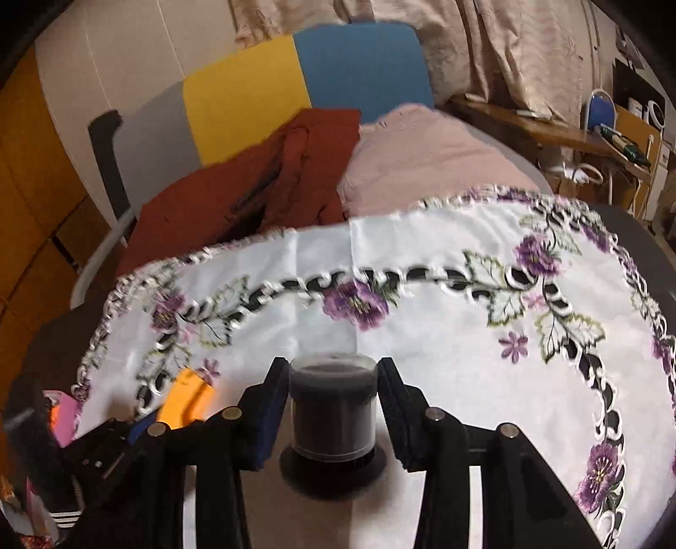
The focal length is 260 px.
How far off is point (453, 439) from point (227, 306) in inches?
9.85

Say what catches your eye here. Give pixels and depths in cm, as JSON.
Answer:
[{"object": "black eyepiece", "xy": [331, 418], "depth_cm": 9.9}]

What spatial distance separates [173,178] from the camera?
27.55 inches

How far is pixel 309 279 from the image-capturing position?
0.263 meters

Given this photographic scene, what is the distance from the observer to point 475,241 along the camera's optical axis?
0.253 m

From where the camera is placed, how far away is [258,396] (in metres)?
0.088

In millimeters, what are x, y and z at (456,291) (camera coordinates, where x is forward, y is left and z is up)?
(218, -114, 3)

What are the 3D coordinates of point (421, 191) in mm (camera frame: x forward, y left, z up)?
(373, -142, 166)

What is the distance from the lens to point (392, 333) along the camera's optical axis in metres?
0.206

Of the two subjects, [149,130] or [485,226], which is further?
[149,130]

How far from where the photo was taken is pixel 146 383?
0.212 meters

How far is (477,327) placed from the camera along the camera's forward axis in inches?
7.56

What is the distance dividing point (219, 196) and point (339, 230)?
0.383m

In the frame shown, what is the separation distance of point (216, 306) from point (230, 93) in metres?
0.694

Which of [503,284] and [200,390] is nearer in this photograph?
[200,390]

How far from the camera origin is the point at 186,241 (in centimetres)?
48.2

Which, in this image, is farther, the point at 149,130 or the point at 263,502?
the point at 149,130

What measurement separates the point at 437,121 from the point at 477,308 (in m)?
0.467
